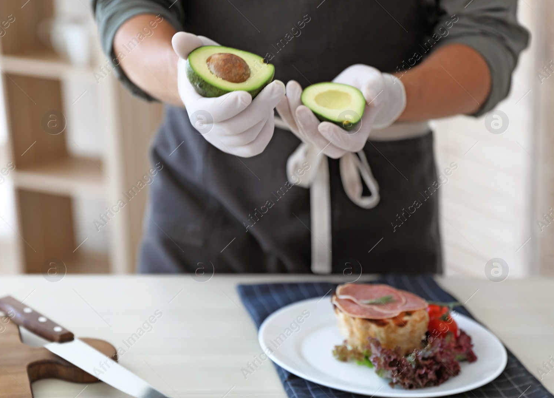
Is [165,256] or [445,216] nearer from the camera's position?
[165,256]

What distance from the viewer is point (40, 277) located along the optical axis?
1.02m

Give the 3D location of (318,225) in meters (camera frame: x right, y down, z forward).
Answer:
(0.08, 0.05, 1.09)

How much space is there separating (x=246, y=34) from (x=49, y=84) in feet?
4.84

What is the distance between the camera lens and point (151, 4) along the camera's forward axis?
1017 mm

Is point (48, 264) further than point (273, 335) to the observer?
Yes

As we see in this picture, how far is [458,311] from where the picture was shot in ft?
2.95

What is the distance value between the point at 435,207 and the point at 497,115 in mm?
971

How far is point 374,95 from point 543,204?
1362 mm

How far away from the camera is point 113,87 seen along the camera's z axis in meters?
1.91

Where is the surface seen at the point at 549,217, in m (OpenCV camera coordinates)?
(0.85, 0.06, 1.87)

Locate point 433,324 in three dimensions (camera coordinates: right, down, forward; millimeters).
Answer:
(199, 159, 764)

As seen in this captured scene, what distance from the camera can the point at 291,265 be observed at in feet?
3.71

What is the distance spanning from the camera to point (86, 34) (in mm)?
1986

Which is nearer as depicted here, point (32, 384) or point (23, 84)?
point (32, 384)

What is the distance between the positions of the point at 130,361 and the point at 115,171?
134 centimetres

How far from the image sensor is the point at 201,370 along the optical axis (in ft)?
2.45

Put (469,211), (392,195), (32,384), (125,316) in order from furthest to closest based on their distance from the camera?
(469,211), (392,195), (125,316), (32,384)

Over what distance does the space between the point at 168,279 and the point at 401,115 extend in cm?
47

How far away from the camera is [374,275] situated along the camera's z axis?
1111 mm

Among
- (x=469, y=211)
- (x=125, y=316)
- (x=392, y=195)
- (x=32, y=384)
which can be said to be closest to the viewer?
(x=32, y=384)

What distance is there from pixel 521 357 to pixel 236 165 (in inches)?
22.5

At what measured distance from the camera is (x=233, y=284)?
101cm
